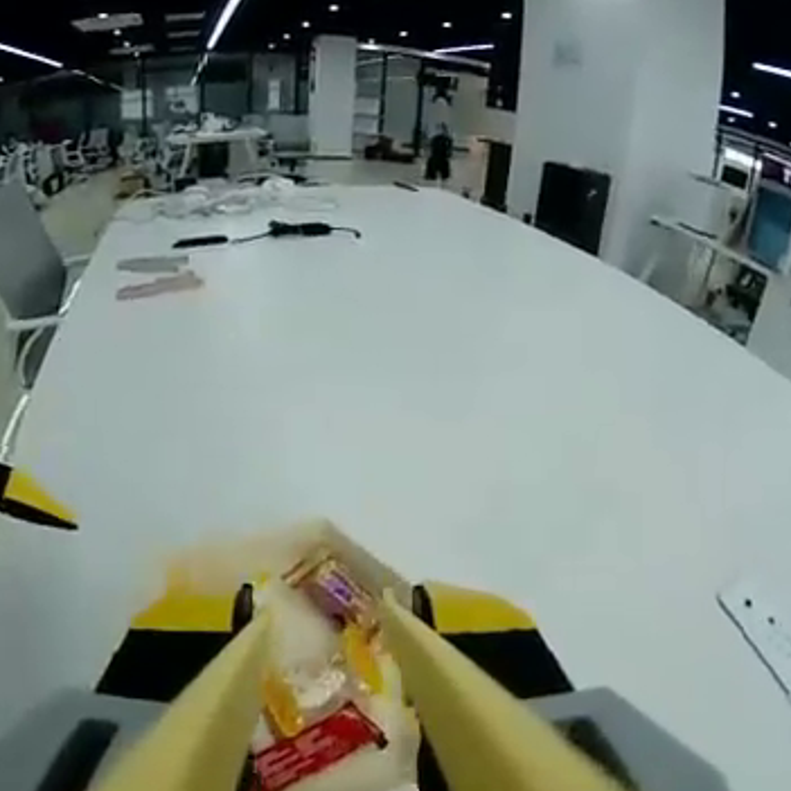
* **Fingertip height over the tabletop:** 18.1 centimeters
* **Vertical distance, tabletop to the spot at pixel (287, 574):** 2.0 centimeters
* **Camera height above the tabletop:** 29.7 centimeters
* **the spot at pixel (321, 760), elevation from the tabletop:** 2.2 centimeters
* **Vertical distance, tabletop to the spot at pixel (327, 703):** 2.2 centimeters
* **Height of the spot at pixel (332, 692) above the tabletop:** 2.3 centimeters
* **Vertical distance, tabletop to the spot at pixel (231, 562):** 2.3 centimeters
